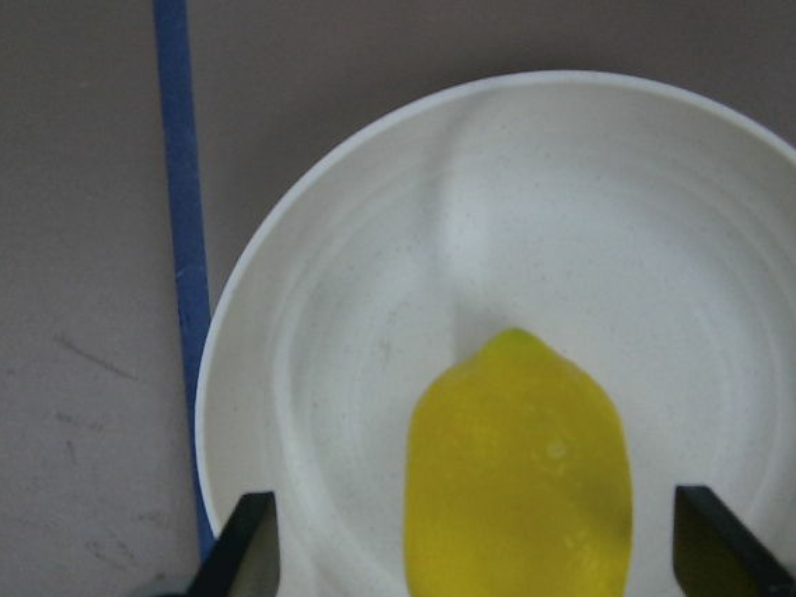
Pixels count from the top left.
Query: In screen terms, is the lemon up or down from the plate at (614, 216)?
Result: down
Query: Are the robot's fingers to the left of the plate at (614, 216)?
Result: yes
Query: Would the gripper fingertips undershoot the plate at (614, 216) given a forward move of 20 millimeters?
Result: yes
